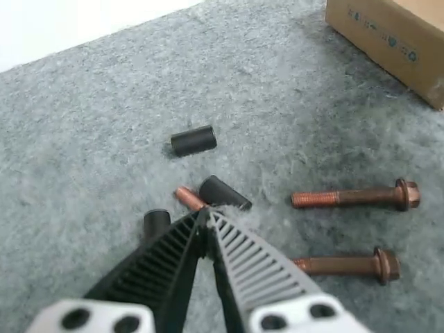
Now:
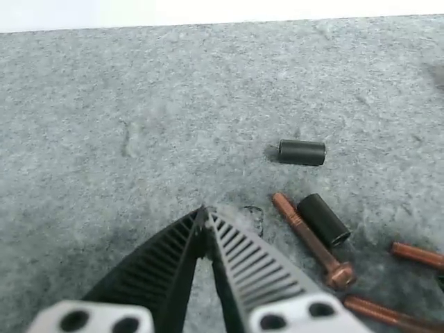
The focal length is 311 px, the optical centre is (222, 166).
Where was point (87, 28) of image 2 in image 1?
out of view
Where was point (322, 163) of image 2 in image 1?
[215, 144]
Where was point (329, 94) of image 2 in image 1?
[212, 75]
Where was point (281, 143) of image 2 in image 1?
[172, 140]
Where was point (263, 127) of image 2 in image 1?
[157, 128]
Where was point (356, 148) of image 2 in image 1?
[246, 118]
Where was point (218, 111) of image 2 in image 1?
[110, 126]
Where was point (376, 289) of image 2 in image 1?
[287, 244]
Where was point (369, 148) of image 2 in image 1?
[257, 114]
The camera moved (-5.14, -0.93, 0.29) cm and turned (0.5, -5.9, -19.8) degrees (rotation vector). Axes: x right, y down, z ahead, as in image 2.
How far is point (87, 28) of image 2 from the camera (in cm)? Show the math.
Same point in image 1: out of view, so can't triangulate
Estimated depth ≈ 40.1 cm
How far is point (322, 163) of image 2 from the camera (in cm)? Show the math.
Same point in image 1: (215, 144)
Lens distortion: small
Without the rotation = (215, 144) rotated by (-0.5, 5.9, 19.8) degrees = (254, 151)
Disparity in x = 254 - 322 = -68 px
Pixels from centre = 254 - 222 = 32 px
Depth = (focal length × move right - pixels from centre × move ahead) / disparity = (311 × (-5.14) - 32 × 0.29) / (-68) = (-1598.54 - 9.28) / (-68) = -1607.82 / (-68) = 23.6 cm
